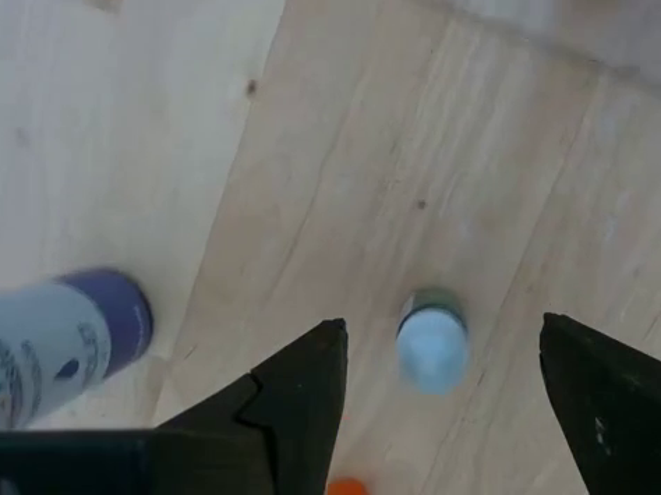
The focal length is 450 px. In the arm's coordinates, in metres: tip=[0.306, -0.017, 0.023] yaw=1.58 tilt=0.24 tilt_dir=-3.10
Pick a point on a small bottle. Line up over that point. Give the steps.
Small bottle: at (46, 336)
Spot straight below the gripper: (440, 327)
Offset right in the picture: about -0.095 m
Offset up in the picture: about -0.001 m
Picture right, in the arm's axes = (cos(yaw), sin(yaw)) = (cos(1.58), sin(1.58)) = (-0.009, 1.000)
Picture up, in the arm's axes = (-sin(yaw), cos(yaw)) = (-1.000, -0.009)
Move = offset right * picture right + offset up * picture up = -0.095 * (-0.009, 1.000) + (-0.001) * (-1.000, -0.009) = (0.002, -0.095) m
Goal = tip + move = (0.306, -0.017) + (0.002, -0.095) = (0.308, -0.112) m
Length of the move = sqrt(0.002^2 + (-0.095)^2) = 0.095 m
Lined up to begin with (within 0.02 m)? 0.095 >= 0.02, so no
